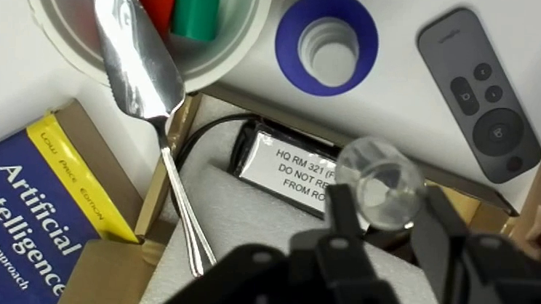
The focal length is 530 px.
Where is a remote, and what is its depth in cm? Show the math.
Pixel: (480, 93)
Edge pixels: (450, 110), (509, 81)
Size in the image = sqrt((509 - 450)**2 + (110 - 81)**2) = 66 px
Physical size ~ 4.8 cm
Distance = focal length * physical size / size in the image = 530 * 4.8 / 66 = 38.5 cm
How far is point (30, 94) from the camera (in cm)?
40.9
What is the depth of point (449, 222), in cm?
14.0
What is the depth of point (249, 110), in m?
0.394
